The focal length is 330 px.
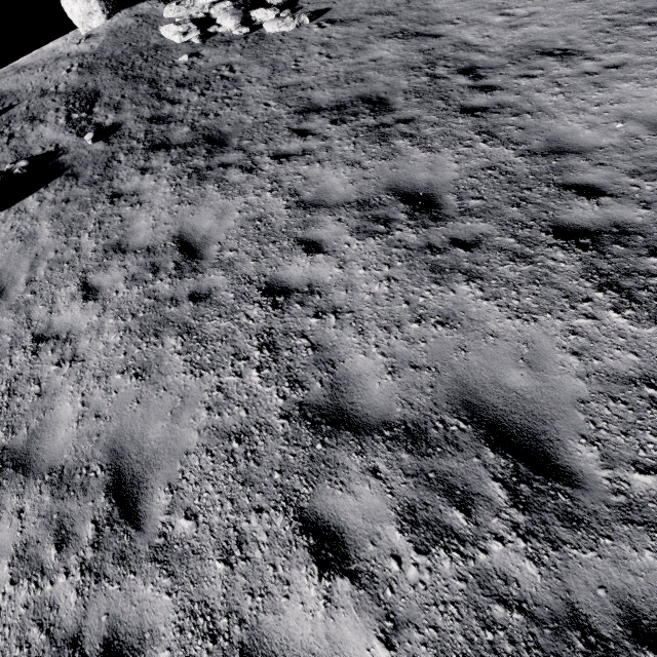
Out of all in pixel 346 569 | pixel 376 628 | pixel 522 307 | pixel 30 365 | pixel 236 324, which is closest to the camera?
pixel 376 628

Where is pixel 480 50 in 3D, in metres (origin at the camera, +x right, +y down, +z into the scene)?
(3.98, -7.25, 8.58)

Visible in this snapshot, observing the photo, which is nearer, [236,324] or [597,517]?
[597,517]

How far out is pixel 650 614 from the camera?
2.25 metres

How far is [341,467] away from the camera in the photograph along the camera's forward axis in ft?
10.8

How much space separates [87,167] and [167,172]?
9.91 ft

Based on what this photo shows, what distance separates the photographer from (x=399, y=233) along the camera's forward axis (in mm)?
5152

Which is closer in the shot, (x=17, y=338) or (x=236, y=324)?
(x=236, y=324)

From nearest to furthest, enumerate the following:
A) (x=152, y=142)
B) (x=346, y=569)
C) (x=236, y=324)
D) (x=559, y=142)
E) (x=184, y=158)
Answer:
1. (x=346, y=569)
2. (x=236, y=324)
3. (x=559, y=142)
4. (x=184, y=158)
5. (x=152, y=142)

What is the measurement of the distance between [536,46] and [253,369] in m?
10.1

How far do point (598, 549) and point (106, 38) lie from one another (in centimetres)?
2320

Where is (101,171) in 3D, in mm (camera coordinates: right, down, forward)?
(-6143, -4229, 8875)

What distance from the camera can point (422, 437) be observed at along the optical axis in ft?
10.8

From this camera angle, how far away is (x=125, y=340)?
16.6 ft

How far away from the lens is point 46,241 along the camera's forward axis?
24.1 ft

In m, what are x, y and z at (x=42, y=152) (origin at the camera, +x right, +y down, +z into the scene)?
(-8.87, -5.46, 10.20)

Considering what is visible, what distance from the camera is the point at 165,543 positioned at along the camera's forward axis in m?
3.27

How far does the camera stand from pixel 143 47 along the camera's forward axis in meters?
14.2

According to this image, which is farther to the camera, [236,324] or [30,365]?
[30,365]

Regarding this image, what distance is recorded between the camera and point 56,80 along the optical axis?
13.4 m

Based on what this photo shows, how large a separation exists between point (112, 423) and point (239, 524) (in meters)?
2.30

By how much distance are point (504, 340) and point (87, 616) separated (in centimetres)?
498

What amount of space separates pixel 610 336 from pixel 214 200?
6984 mm
